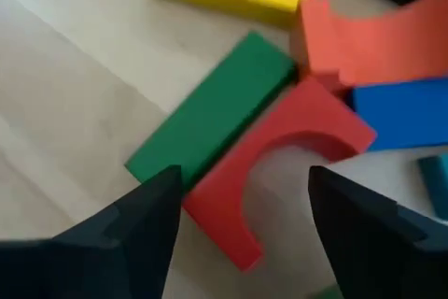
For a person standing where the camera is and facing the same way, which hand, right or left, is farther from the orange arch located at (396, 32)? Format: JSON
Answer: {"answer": "left"}
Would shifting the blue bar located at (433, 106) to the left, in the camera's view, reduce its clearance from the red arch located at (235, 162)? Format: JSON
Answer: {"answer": "yes"}
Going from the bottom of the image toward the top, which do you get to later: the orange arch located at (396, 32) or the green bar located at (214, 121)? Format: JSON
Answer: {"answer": "the orange arch"}
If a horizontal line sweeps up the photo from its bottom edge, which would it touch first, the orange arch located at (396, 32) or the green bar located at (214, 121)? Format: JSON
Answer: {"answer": "the green bar"}
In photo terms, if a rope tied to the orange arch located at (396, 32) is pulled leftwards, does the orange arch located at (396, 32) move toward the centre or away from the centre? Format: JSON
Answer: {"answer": "toward the centre"}
